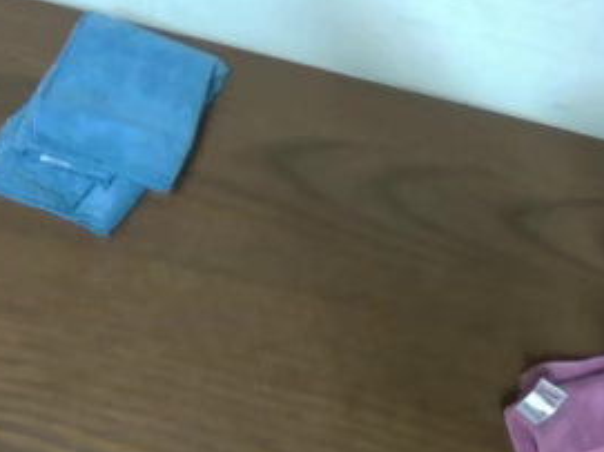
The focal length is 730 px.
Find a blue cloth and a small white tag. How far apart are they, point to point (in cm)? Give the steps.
Blue cloth: pixel (92, 143), depth ≈ 50.7 cm
Small white tag: pixel (542, 399), depth ≈ 52.0 cm
Offset across the image ≈ 36.7 cm
Depth offset = 52.0 − 50.7 = 1.3 cm
Distance = √(offset across the image² + depth offset²) = √(36.7² + 1.3²) = 36.7 cm
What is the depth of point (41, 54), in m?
0.572
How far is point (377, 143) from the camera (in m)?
0.608
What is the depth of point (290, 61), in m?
0.627
